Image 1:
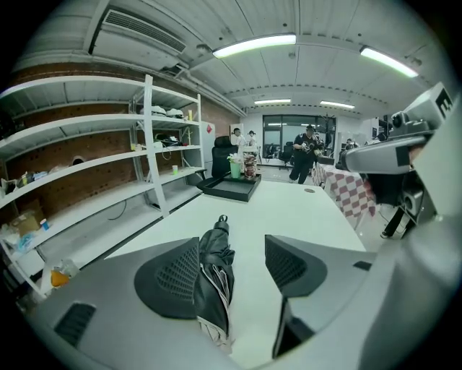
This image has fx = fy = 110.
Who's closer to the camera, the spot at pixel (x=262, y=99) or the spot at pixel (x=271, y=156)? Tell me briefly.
The spot at pixel (x=262, y=99) is nearer.
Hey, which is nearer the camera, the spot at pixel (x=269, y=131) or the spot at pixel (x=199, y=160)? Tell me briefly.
The spot at pixel (x=199, y=160) is closer to the camera.
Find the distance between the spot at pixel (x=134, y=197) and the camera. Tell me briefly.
Close to 140 cm.
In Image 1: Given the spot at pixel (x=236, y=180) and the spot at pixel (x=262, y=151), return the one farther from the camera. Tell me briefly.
The spot at pixel (x=262, y=151) is more distant.
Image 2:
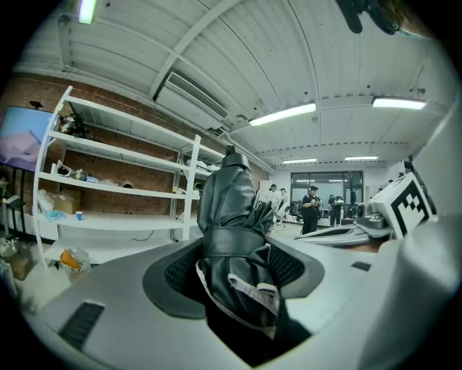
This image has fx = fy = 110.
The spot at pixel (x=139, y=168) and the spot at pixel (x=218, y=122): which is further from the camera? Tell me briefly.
The spot at pixel (x=218, y=122) sits farther back.
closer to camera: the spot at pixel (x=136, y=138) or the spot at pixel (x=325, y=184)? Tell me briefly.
I'd say the spot at pixel (x=136, y=138).
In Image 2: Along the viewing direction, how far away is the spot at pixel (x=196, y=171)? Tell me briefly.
I'd say 166 cm.
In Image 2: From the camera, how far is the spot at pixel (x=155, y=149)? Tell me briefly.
It's about 167 cm away.
